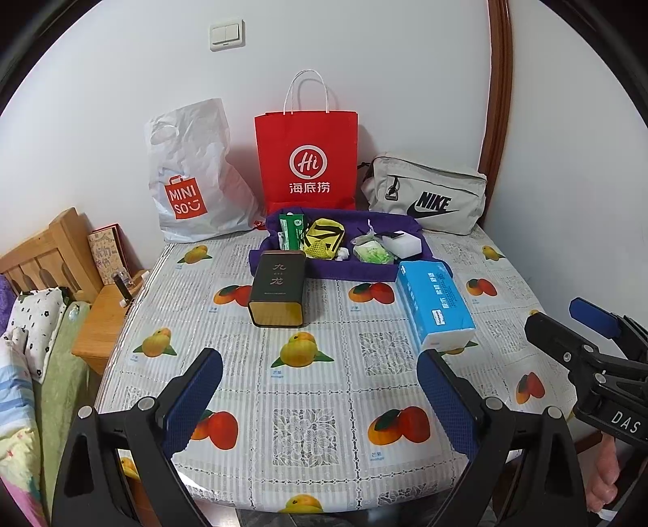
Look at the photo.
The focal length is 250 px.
Question: From where this photo was taken, how far away is pixel (180, 255)? Use a full sentence.
Answer: Pixel (180, 255) lies at roughly 52.3 centimetres from the camera.

Question: What's the depth to pixel (350, 68)? Use a full sentence.
Answer: Pixel (350, 68) lies at roughly 46.6 centimetres from the camera.

Question: What is the true 3D distance from pixel (226, 253) to pixel (180, 255)? Use a full sentence.
Answer: From pixel (226, 253) to pixel (180, 255) it is 12.2 centimetres.

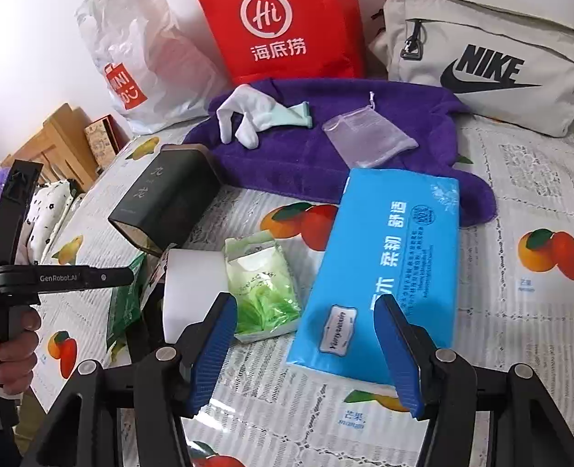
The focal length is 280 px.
Question: From where this photo was taken, how far away is pixel (436, 256)? Use a full sentence.
Answer: Pixel (436, 256) lies at roughly 14.9 centimetres from the camera.

Question: What's the depth to pixel (341, 396)? Use a full sentence.
Answer: Pixel (341, 396) lies at roughly 16.8 centimetres from the camera.

Question: What is the true 3D distance from pixel (341, 396) to pixel (436, 256)? Use a full sentence.
Answer: From pixel (341, 396) to pixel (436, 256) it is 11.3 centimetres.

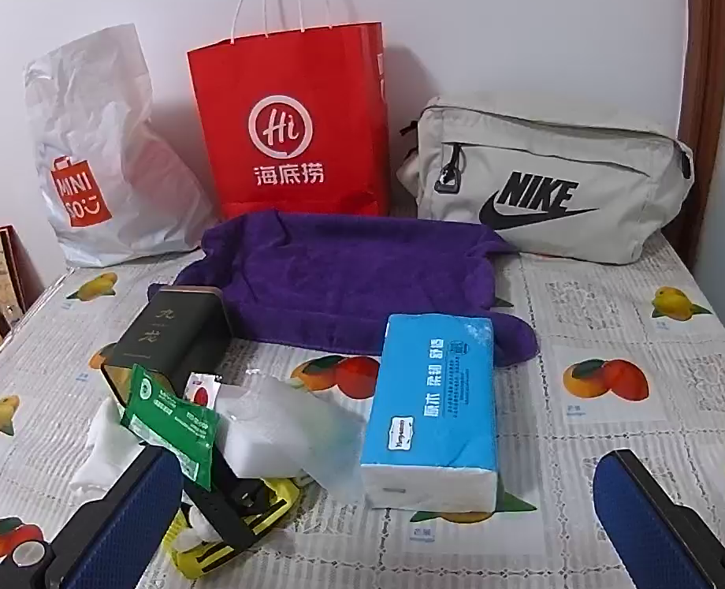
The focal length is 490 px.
Question: From where this photo was taken, how far away is pixel (672, 307)? Use a full sentence.
Answer: Pixel (672, 307) lies at roughly 47.2 centimetres from the camera.

Question: What's the depth to pixel (565, 539)? Use a full sentence.
Answer: Pixel (565, 539) lies at roughly 28.0 centimetres from the camera.

Question: What is the true 3D distance from pixel (135, 230) to pixel (150, 48)? Use a full sentence.
Answer: From pixel (135, 230) to pixel (150, 48) it is 30.1 centimetres.

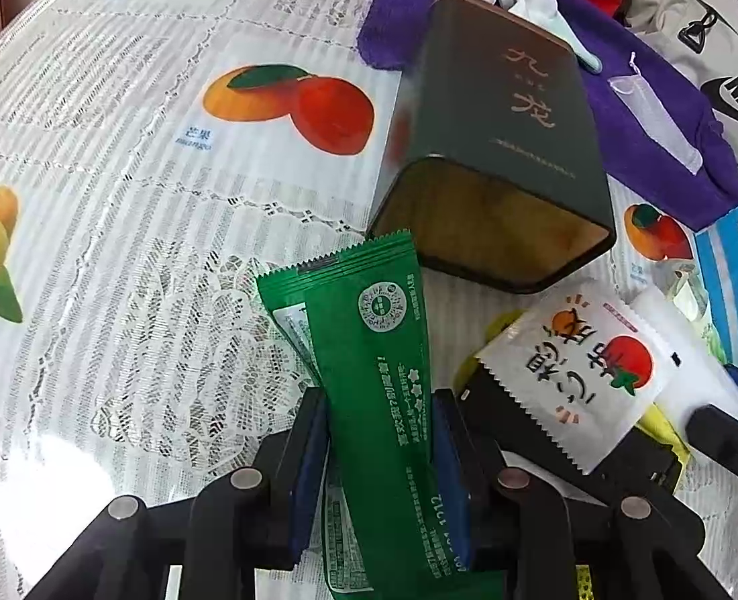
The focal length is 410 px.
Question: From where this photo was taken, how far away is pixel (303, 438)? Use a full sentence.
Answer: Pixel (303, 438) lies at roughly 9.5 centimetres from the camera.

Question: What's the depth to pixel (218, 182)? Use a full sentence.
Answer: Pixel (218, 182) lies at roughly 15.6 centimetres from the camera.

Question: What is the true 3D distance from pixel (358, 392) to pixel (123, 218)? Use a full sentence.
Answer: From pixel (358, 392) to pixel (123, 218) it is 11.3 centimetres.

